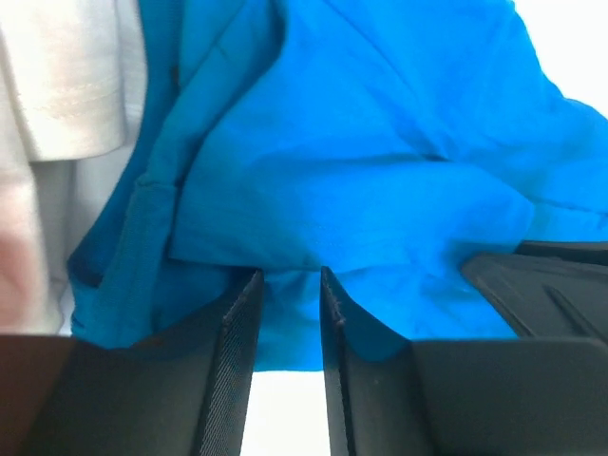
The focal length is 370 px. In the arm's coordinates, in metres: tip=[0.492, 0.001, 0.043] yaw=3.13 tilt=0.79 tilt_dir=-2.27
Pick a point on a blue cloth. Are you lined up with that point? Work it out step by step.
Blue cloth: at (372, 140)
Spot straight below the gripper: (285, 271)
Error right in the image ≈ 0.049 m
Error up in the image ≈ 0.050 m
Image right, in the arm's axes = (cos(yaw), sin(yaw)) = (cos(3.13), sin(3.13)) = (-1.000, 0.012)
Image up, in the arm's axes = (-sin(yaw), cos(yaw)) = (-0.012, -1.000)
Move = error right × image right + error up × image up = 0.049 × (-1.000, 0.012) + 0.050 × (-0.012, -1.000) = (-0.050, -0.049) m
New position = tip + move = (0.492, 0.001) + (-0.050, -0.049) = (0.442, -0.048) m
Distance to move = √((-0.050)² + (-0.049)²) = 0.070 m
Lined up (within 0.02 m)? 0.070 ≥ 0.02, so no
